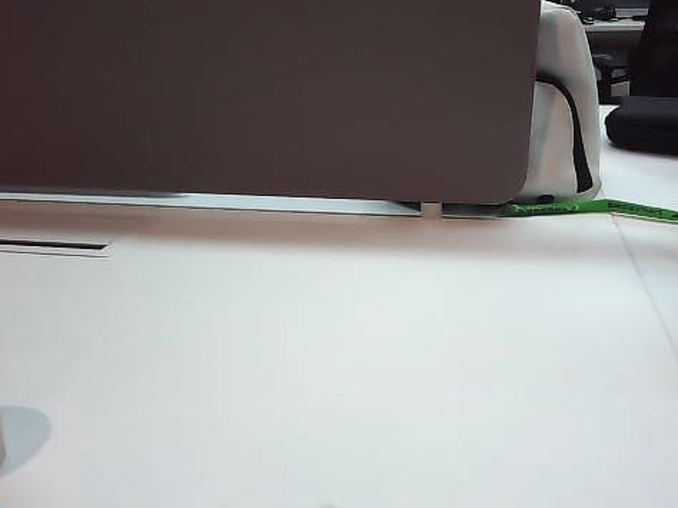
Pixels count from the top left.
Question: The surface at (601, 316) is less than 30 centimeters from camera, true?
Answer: no

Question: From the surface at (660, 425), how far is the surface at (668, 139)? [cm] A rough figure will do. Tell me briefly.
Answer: Approximately 68 centimeters.

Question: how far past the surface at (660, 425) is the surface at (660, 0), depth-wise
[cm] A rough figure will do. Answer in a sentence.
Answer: The surface at (660, 0) sits 248 centimeters further back.

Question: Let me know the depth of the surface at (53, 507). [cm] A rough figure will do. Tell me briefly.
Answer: 34 centimeters, roughly.

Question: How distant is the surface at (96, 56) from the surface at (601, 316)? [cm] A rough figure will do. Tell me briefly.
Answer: About 57 centimeters, straight-line.

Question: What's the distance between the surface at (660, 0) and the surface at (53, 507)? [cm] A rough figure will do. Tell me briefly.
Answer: Around 323 centimeters, point to point.

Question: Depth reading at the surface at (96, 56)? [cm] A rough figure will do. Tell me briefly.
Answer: Approximately 72 centimeters.

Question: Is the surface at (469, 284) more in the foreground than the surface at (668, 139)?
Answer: yes

